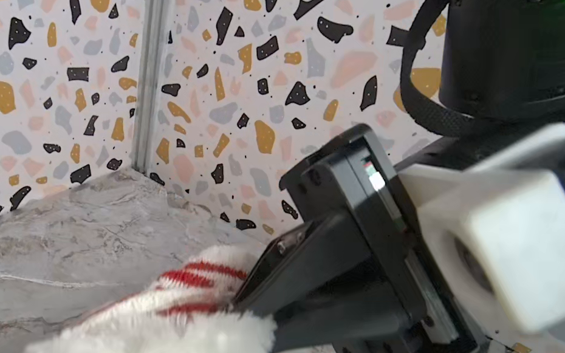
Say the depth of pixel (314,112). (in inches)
I'd estimate 31.7 in.
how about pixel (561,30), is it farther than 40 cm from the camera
no
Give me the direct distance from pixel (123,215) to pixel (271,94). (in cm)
It's about 34.9 cm.
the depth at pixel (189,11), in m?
0.844 m from the camera.
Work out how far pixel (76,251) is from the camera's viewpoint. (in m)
Estimated at 0.598 m.
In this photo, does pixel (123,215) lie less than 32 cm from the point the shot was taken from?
no
